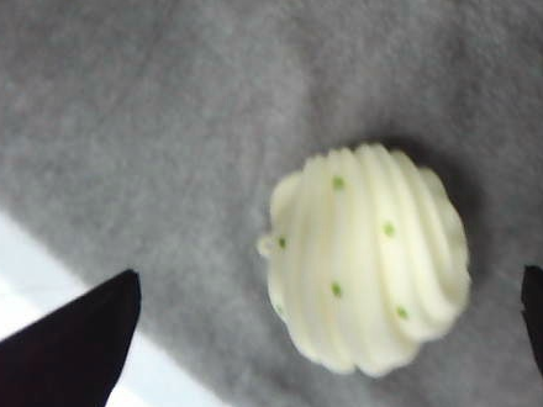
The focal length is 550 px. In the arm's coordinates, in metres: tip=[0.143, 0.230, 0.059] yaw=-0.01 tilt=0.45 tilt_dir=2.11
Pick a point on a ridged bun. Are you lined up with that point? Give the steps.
Ridged bun: pixel (370, 257)
Going straight down, the gripper lands at: (346, 276)
Error right in the picture ≈ 0.006 m
Error up in the picture ≈ 0.005 m
Picture right, in the arm's axes = (cos(yaw), sin(yaw)) = (cos(-0.01), sin(-0.01)) = (1.000, -0.010)
Picture up, in the arm's axes = (-sin(yaw), cos(yaw)) = (0.010, 1.000)
Move = error right × picture right + error up × picture up = 0.006 × (1.000, -0.010) + 0.005 × (0.010, 1.000) = (0.006, 0.005) m
New position = tip + move = (0.143, 0.230) + (0.006, 0.005) = (0.149, 0.235) m
Distance to move = √(0.006² + 0.005²) = 0.008 m
Lined up (within 0.02 m)? 0.008 < 0.02, so yes
